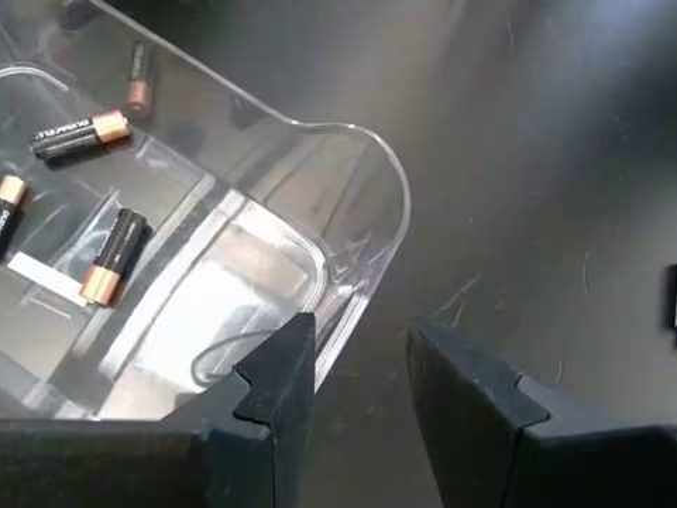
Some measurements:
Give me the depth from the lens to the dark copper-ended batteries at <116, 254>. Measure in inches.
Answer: 8.7
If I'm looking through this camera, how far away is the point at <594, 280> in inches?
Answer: 10.6
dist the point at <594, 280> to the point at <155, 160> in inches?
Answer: 10.2
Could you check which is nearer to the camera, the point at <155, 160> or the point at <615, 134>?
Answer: point at <155, 160>
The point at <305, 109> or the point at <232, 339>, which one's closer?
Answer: point at <232, 339>
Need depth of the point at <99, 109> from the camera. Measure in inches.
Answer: 10.0
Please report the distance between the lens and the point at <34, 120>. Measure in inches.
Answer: 9.7
